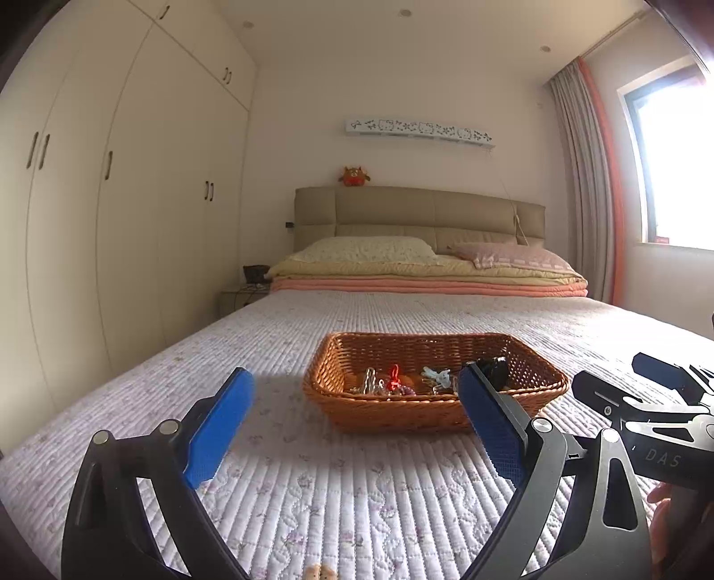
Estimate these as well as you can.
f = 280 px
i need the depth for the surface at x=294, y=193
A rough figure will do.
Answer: approx. 76 in
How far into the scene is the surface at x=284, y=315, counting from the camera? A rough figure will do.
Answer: approx. 30 in
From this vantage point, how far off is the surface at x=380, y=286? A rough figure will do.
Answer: approx. 48 in
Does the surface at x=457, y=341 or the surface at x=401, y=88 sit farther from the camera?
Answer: the surface at x=401, y=88
